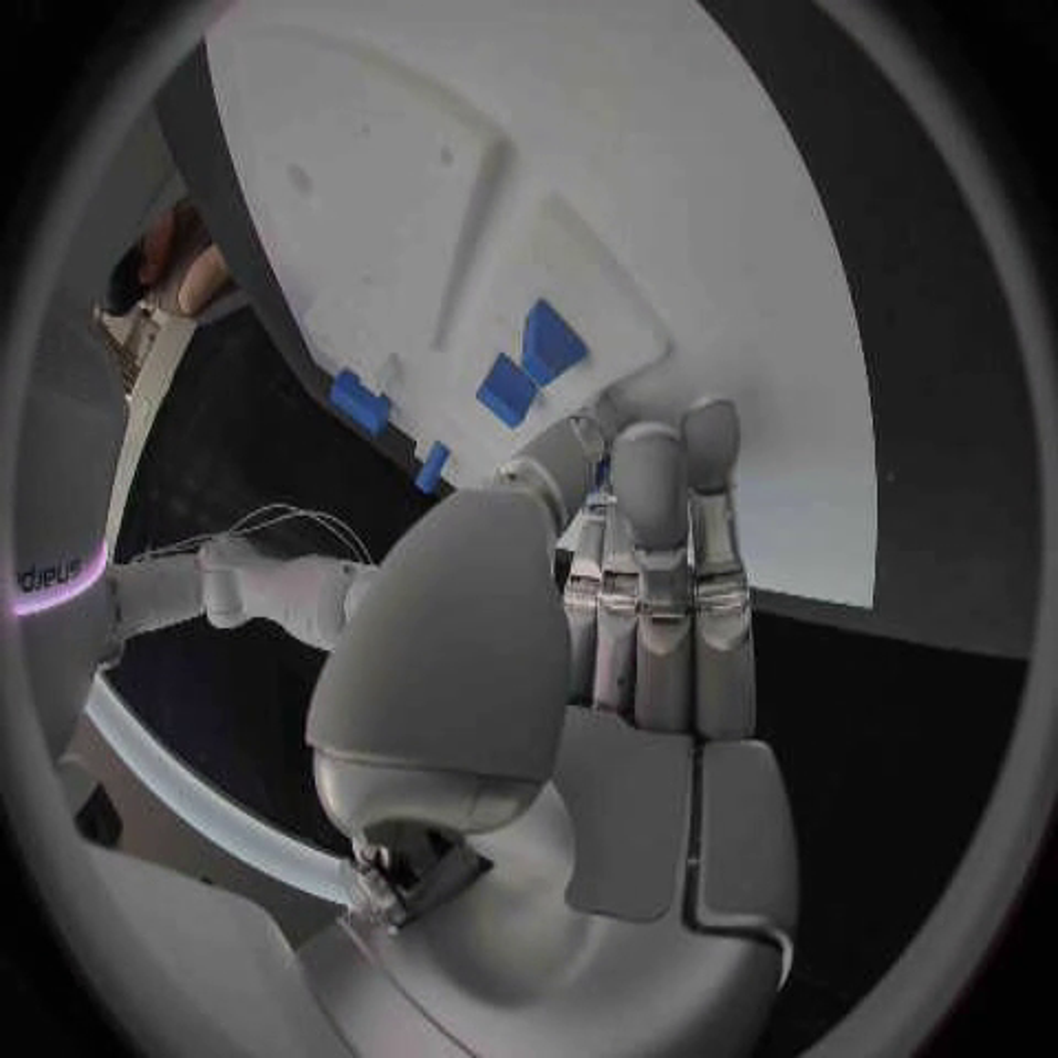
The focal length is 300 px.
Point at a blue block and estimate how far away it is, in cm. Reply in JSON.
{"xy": [552, 347], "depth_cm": 8.5}
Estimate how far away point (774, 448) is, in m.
0.087
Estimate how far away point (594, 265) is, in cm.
6.8
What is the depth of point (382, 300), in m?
0.128
